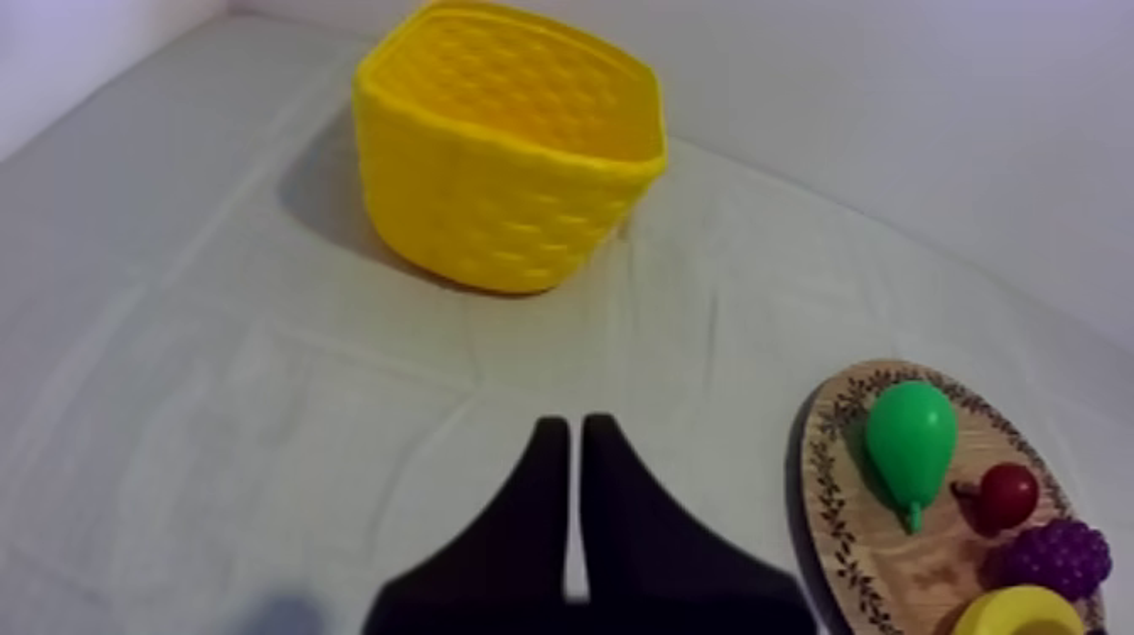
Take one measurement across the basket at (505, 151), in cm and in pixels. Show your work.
True size ~ 18.0 cm
Edge pixels: (351, 100), (641, 197)
Size in the image = sqrt((641 - 351)**2 + (197 - 100)**2) = 306 px
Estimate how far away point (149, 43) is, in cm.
51.0
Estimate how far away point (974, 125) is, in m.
0.614
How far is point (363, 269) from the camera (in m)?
0.411
